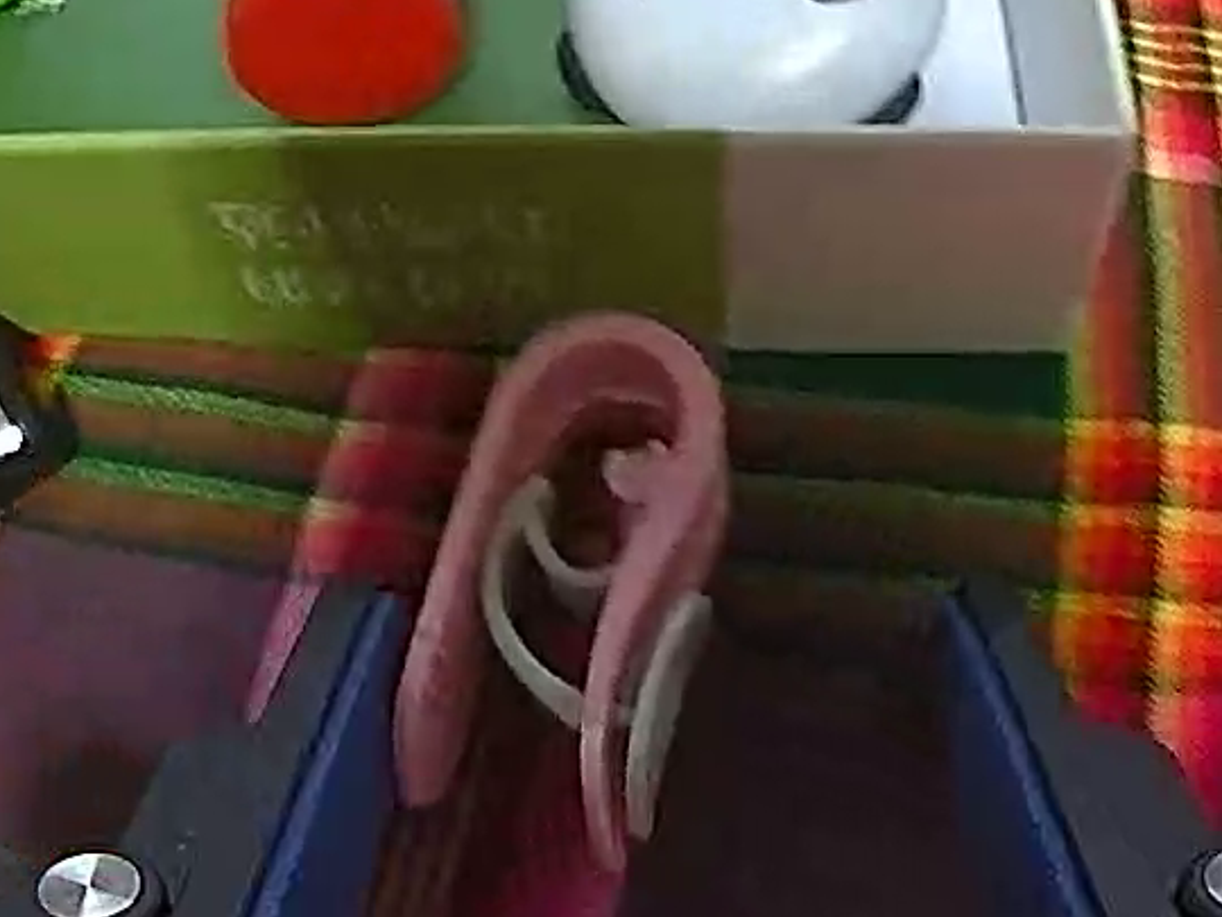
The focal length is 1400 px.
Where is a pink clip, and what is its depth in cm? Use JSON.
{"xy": [609, 388], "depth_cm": 12.8}
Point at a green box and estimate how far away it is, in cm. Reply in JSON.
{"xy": [949, 234], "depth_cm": 13.0}
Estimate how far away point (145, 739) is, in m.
0.127
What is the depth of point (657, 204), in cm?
12.8
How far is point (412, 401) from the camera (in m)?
0.148
